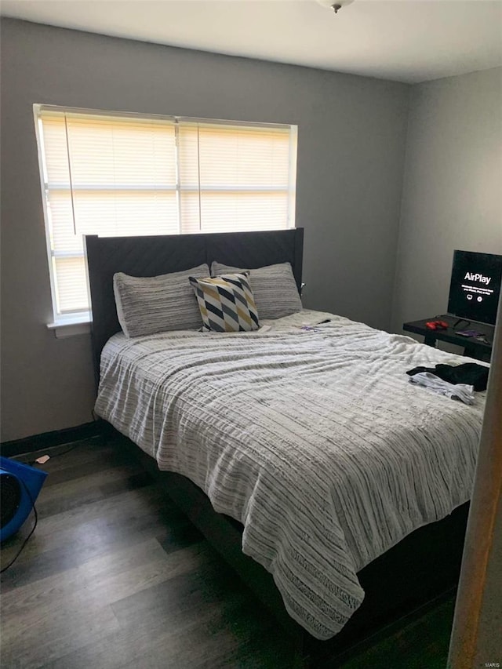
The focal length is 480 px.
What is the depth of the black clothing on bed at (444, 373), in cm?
217.8
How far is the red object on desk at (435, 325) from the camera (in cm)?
355.1
